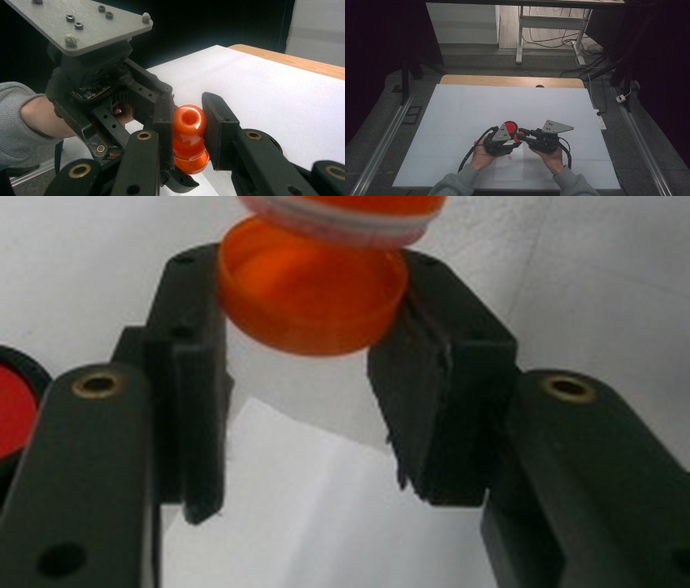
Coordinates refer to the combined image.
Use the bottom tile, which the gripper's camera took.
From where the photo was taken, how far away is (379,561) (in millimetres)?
164

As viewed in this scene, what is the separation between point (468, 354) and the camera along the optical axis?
83 millimetres

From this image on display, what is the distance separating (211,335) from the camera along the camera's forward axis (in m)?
0.08

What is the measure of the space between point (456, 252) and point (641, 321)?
0.07 metres

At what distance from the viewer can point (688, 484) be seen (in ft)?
0.23

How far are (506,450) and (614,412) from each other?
14 mm

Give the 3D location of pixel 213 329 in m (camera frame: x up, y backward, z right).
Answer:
(0.009, -0.085, -0.019)

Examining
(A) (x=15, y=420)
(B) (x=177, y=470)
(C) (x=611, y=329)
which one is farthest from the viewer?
(C) (x=611, y=329)

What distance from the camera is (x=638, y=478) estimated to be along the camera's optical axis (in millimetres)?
68

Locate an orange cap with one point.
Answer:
(310,283)

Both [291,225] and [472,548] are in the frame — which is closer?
[291,225]

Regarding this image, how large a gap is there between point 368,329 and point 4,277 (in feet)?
0.56

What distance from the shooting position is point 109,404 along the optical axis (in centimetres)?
7.1

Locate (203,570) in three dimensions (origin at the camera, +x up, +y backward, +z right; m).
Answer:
(-0.047, -0.158, -0.038)

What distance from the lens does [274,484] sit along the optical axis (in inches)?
6.77

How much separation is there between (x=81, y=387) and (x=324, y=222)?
0.04 meters

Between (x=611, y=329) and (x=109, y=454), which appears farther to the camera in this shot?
(x=611, y=329)

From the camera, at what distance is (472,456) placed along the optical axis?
91 mm
